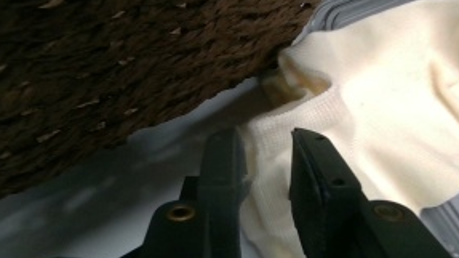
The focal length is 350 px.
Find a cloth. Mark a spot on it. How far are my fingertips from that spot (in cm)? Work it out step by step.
Where the fingertips would meet: pixel (262, 159), depth ≈ 11.4 cm
Cloth: pixel (426, 100), depth ≈ 15.5 cm
Forward = object depth - fingertip depth = 15.5 - 11.4 = 4.1 cm
Right of the fingertips ≈ 7.7 cm
Down from the fingertips ≈ -2.4 cm
Total distance = √(forward² + right² + down²) = √(4.1² + 7.7² + (-2.4)²) = 9.0 cm
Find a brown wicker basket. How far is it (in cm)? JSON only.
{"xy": [67, 42], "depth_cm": 7.0}
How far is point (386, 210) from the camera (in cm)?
7.1
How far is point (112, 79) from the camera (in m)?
0.095
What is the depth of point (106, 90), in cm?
9.7
